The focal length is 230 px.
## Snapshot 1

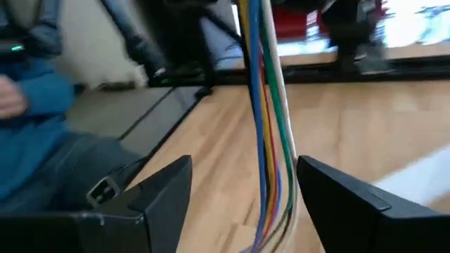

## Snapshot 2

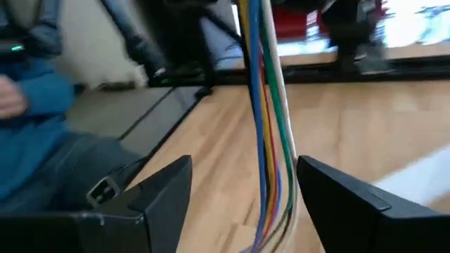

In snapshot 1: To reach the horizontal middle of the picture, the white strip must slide left.
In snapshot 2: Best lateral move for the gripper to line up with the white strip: right.
